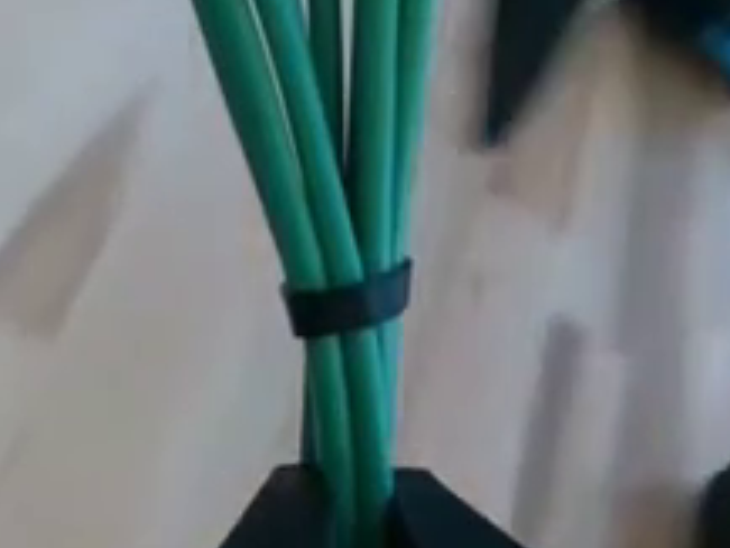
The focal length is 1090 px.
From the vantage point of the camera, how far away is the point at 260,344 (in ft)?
1.26

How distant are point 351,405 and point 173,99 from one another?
1.075 ft

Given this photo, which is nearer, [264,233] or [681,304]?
[264,233]

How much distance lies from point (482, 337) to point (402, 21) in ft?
1.16

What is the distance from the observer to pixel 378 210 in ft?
0.33

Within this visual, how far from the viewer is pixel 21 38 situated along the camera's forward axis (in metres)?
0.38

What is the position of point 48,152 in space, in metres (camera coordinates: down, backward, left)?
(-0.041, -0.368, 0.109)

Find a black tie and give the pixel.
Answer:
[344,300]

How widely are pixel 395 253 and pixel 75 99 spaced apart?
307 mm

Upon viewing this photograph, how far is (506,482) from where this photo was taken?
1.390 feet

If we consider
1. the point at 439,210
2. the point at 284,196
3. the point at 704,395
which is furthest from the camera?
the point at 704,395

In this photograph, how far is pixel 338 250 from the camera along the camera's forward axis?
0.319 feet

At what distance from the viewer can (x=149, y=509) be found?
33.5 cm

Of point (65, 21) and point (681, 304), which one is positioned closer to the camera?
point (65, 21)

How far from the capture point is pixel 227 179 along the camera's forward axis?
1.335 ft

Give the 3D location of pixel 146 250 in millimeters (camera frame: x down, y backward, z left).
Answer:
(-8, -374, 77)

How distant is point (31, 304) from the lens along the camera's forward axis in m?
0.34

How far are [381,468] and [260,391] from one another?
0.924 ft
